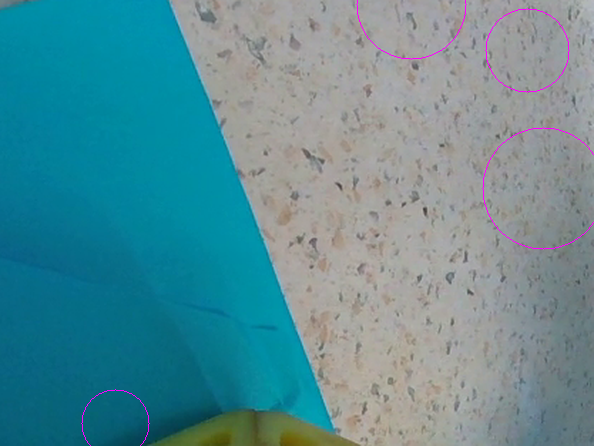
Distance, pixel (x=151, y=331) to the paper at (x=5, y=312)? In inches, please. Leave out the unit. 0.9
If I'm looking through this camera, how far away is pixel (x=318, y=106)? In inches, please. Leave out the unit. 4.4
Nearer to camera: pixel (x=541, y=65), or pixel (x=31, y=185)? pixel (x=31, y=185)
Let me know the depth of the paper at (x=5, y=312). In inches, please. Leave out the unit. 2.6
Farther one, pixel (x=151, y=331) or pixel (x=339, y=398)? pixel (x=339, y=398)
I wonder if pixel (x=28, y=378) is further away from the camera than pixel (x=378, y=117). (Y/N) N
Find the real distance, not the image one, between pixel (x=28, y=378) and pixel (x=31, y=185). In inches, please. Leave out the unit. 1.0
